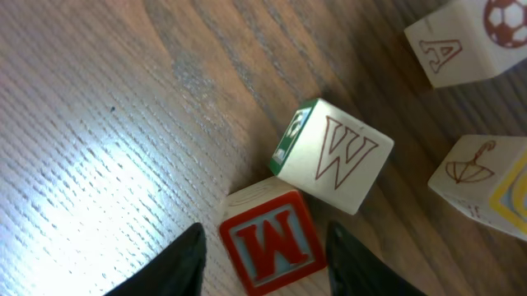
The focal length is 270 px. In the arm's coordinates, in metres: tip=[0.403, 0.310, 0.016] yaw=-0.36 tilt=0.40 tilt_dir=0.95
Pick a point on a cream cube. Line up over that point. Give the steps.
Cream cube: at (467, 39)
Spot straight below the gripper: (260, 244)
Offset right in the image ≈ 0.071 m
Offset up in the image ≈ 0.073 m
Image right, in the arm's axes = (cos(yaw), sin(yaw)) = (cos(-0.36), sin(-0.36)) = (0.936, -0.352)
Image up, in the arm's axes = (-sin(yaw), cos(yaw)) = (0.352, 0.936)
Move = offset right * image right + offset up * image up = 0.071 * (0.936, -0.352) + 0.073 * (0.352, 0.936) = (0.092, 0.043) m
New position = tip + move = (0.403, 0.310) + (0.092, 0.043) = (0.495, 0.353) m
Length of the move = sqrt(0.092^2 + 0.043^2) = 0.102 m
Already lined up (within 0.02 m)? 0.102 >= 0.02, so no
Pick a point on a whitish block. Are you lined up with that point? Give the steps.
Whitish block: at (332, 152)
Spot straight below the gripper: (260, 244)
Offset right in the image ≈ 0.023 m
Offset up in the image ≈ 0.033 m
Image right, in the arm's axes = (cos(yaw), sin(yaw)) = (cos(-0.36), sin(-0.36)) = (0.936, -0.352)
Image up, in the arm's axes = (-sin(yaw), cos(yaw)) = (0.352, 0.936)
Move = offset right * image right + offset up * image up = 0.023 * (0.936, -0.352) + 0.033 * (0.352, 0.936) = (0.033, 0.023) m
New position = tip + move = (0.403, 0.310) + (0.033, 0.023) = (0.436, 0.333) m
Length of the move = sqrt(0.033^2 + 0.023^2) = 0.040 m
Lined up (within 0.02 m)? 0.040 >= 0.02, so no
